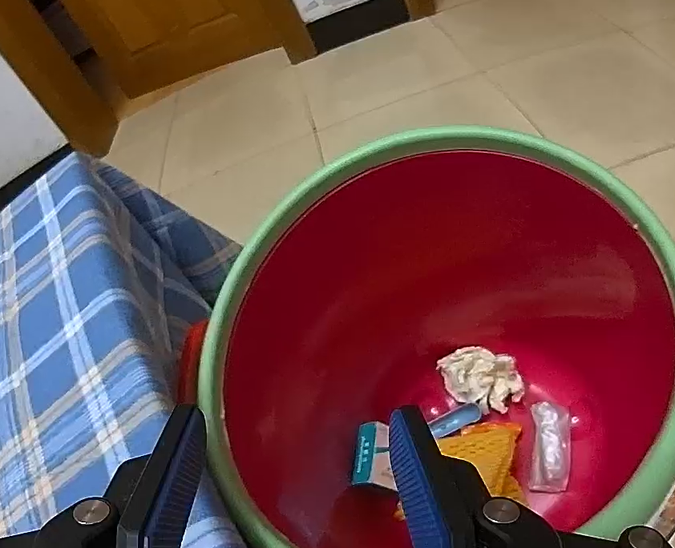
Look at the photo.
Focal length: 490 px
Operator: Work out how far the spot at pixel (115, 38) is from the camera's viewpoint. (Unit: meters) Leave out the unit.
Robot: 1.742
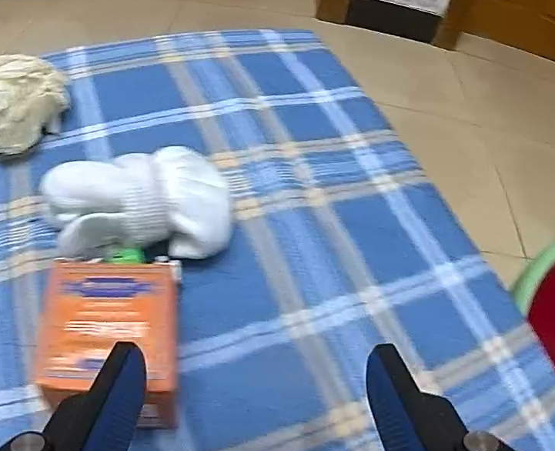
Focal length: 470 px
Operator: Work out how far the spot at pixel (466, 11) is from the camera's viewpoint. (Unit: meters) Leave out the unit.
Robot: 1.537
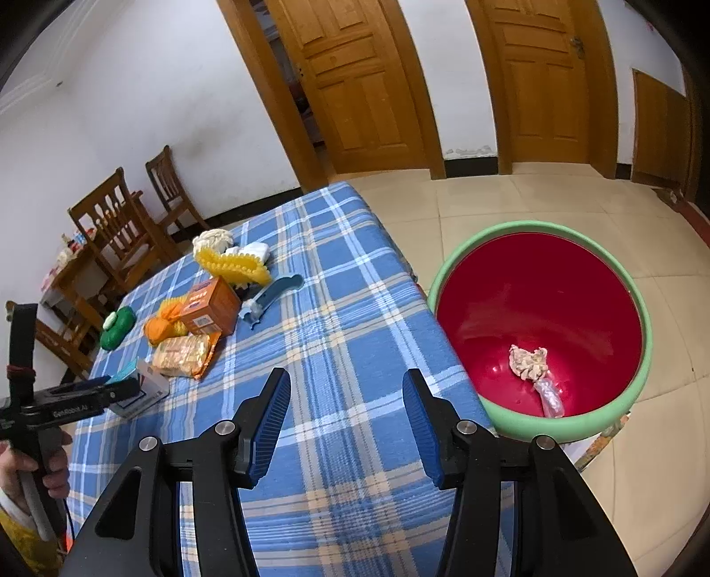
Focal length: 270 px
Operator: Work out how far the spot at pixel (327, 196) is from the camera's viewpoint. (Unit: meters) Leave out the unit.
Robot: 0.421
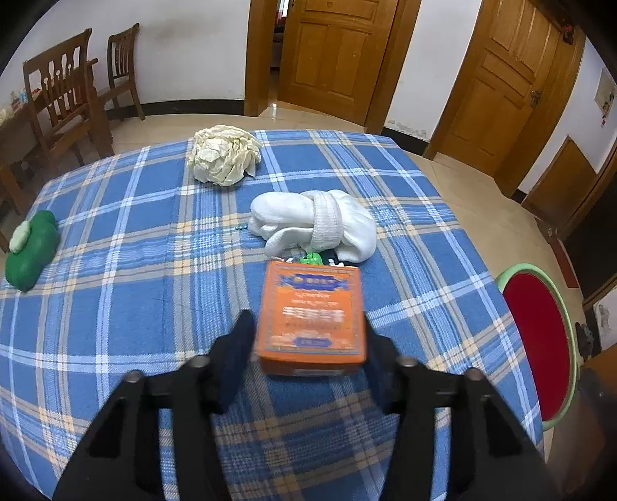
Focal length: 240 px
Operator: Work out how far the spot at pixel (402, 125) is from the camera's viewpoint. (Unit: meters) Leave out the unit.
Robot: 1.345
